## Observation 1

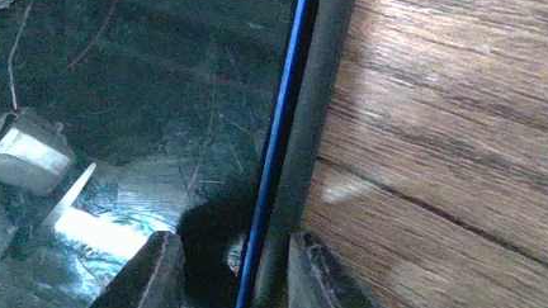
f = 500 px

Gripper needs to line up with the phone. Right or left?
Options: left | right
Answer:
left
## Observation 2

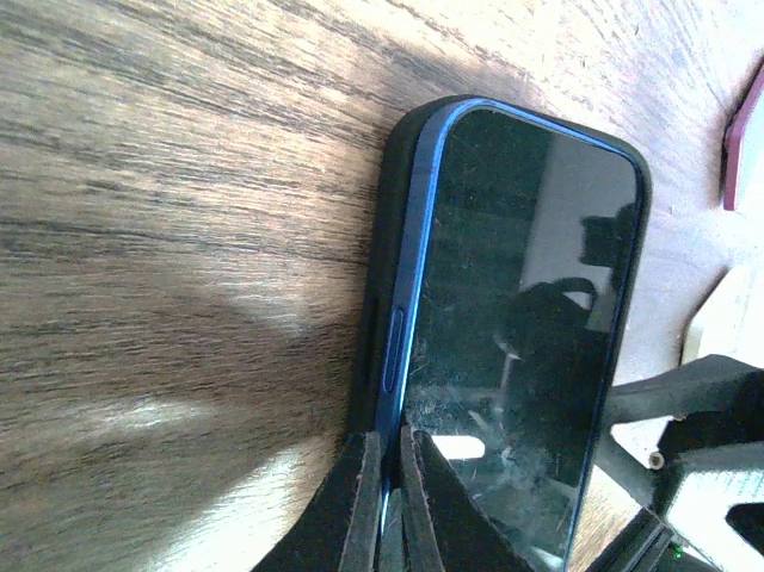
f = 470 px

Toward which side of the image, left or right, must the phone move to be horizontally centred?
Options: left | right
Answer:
left
